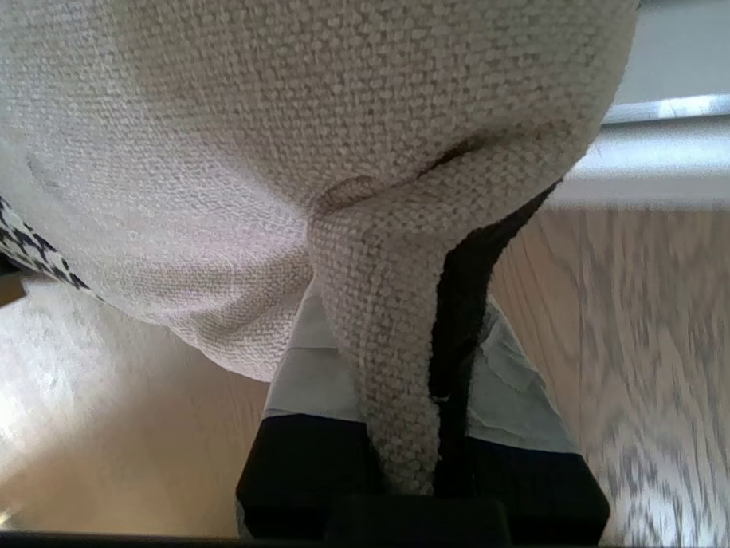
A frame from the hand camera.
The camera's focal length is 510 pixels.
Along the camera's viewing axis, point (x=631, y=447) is 0.307m out.
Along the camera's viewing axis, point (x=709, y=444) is 0.283m out.
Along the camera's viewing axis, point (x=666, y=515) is 0.315m out.
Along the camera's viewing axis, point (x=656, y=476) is 0.307m out.
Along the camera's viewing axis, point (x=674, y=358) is 0.273m out.
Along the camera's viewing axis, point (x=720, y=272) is 0.245m out.
